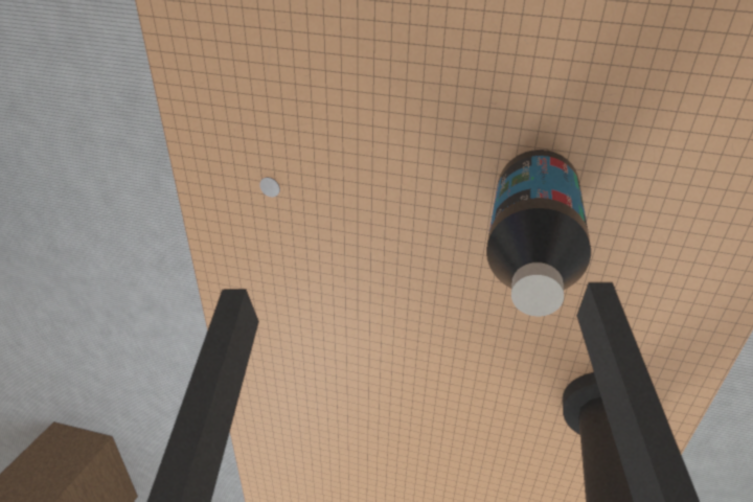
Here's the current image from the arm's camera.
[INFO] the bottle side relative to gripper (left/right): right
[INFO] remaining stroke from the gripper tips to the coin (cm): 28.4
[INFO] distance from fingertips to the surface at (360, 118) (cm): 30.1
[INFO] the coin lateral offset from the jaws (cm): left: 13.8
